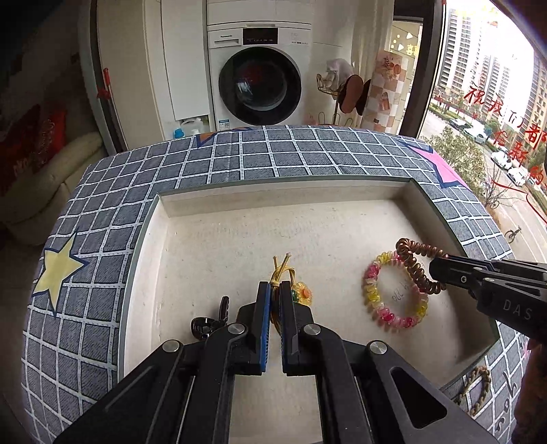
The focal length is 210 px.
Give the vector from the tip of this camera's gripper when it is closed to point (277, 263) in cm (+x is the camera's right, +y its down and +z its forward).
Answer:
(0.1, -1.0, 4.3)

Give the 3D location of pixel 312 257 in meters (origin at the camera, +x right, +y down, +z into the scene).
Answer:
(0.032, 0.020, 0.177)

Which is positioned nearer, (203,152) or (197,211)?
(197,211)

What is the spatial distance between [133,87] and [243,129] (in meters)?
0.816

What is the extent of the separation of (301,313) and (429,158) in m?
0.433

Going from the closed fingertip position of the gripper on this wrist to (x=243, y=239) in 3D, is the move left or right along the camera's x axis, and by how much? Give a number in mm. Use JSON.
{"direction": "left", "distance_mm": 29}

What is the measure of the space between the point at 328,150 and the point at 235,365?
1.027 feet

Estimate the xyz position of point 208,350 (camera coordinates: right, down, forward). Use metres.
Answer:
(-0.024, 0.042, 0.065)

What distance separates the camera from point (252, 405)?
0.102m

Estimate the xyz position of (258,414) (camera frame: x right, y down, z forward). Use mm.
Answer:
(-11, 117, 98)

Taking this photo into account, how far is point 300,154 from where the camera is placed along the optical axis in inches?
11.53

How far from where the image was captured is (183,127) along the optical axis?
116.6 centimetres

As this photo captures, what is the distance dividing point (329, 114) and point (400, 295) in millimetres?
1387

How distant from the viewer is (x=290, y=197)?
0.210 meters

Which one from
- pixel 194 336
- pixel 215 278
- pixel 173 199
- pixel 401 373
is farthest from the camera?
pixel 173 199

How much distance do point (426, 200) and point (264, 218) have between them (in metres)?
0.183

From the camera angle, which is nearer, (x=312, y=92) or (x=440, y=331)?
(x=440, y=331)

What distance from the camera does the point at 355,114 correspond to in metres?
1.006

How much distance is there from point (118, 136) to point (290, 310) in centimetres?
117.6

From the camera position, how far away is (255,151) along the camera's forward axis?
0.298 meters

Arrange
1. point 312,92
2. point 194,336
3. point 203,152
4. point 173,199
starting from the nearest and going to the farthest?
1. point 194,336
2. point 173,199
3. point 203,152
4. point 312,92

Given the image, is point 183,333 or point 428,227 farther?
point 428,227

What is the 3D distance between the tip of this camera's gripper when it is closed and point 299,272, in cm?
4.3

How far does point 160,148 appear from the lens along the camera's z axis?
0.311m

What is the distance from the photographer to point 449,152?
233.3 cm

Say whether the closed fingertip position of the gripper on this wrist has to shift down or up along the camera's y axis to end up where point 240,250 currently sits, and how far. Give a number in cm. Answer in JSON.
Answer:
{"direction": "up", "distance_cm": 2.0}

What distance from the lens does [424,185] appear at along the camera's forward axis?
0.262 metres
